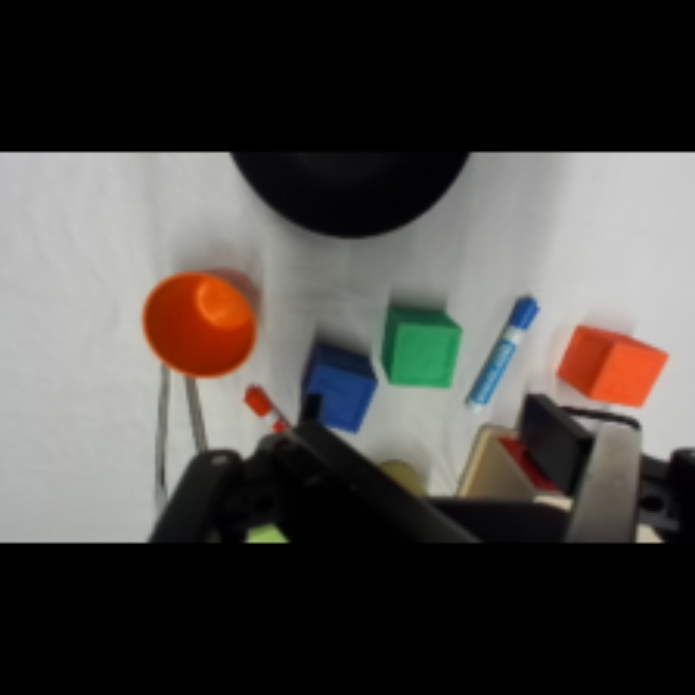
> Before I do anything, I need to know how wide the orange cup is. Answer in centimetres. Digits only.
9.3
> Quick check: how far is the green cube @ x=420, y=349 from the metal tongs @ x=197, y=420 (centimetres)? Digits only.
23.4
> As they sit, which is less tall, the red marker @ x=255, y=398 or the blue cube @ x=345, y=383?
red marker
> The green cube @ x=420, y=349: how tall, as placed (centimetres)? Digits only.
5.0
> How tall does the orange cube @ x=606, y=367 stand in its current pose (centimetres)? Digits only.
5.3
